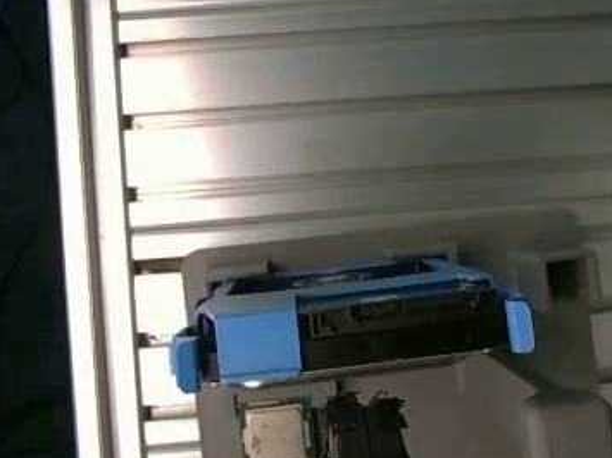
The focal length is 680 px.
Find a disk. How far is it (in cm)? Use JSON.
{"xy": [349, 328], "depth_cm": 22.0}
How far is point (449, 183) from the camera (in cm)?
37.9
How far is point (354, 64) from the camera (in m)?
0.380
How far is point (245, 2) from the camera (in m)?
0.380
